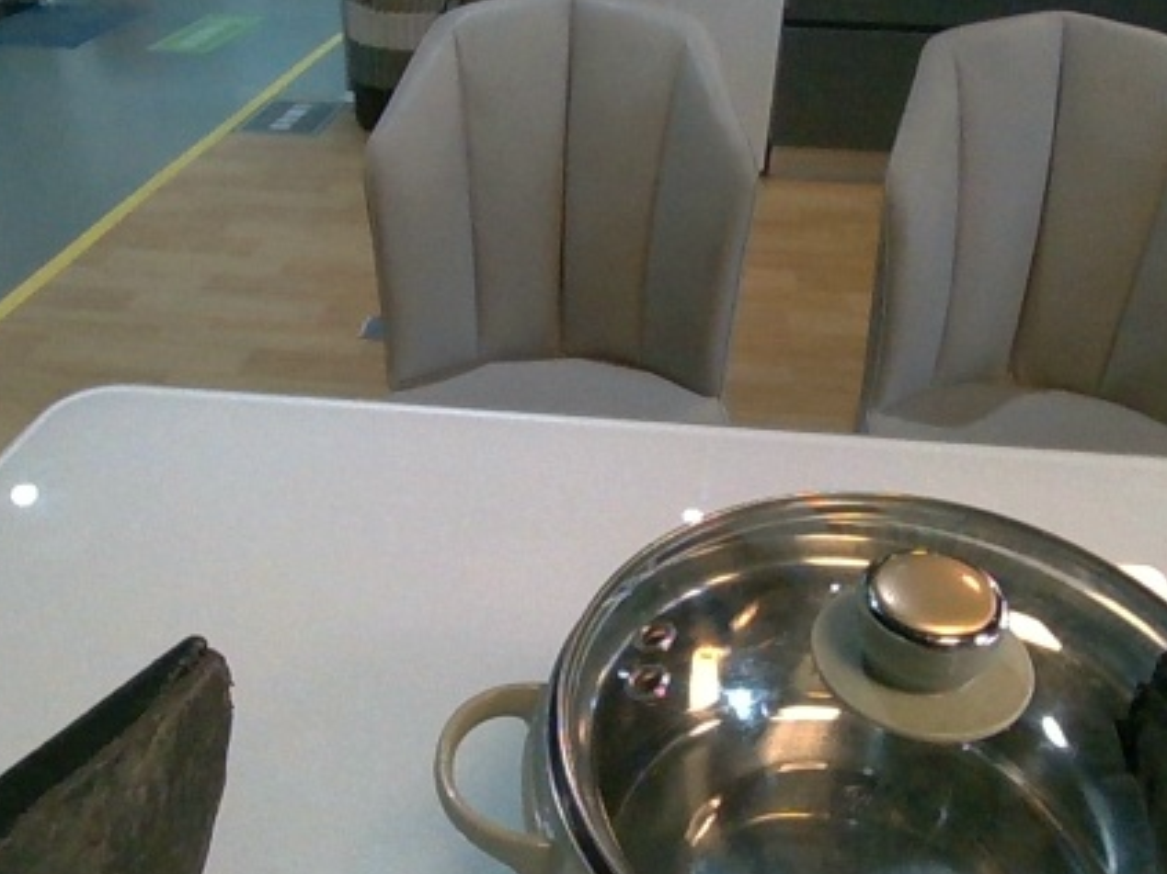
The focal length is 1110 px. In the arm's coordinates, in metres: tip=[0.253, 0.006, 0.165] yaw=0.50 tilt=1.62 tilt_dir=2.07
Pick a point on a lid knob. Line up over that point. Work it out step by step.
Lid knob: pixel (936, 613)
Going straight down, the gripper lands: below the picture
Gap right in the picture: about 0.103 m
Gap up in the picture: about 0.186 m
Picture right, in the arm's axes = (cos(yaw), sin(yaw)) = (cos(0.50), sin(0.50)) = (0.878, 0.479)
Picture up, in the arm's axes = (-sin(yaw), cos(yaw)) = (-0.479, 0.878)
Move = gap right * picture right + gap up * picture up = 0.103 * (0.878, 0.479) + 0.186 * (-0.479, 0.878) = (0.001, 0.213) m
Goal = tip + move = (0.253, 0.006) + (0.001, 0.213) = (0.254, 0.219) m
Distance to move = sqrt(0.001^2 + 0.213^2) = 0.213 m
Already lined up (within 0.02 m)? 0.213 >= 0.02, so no
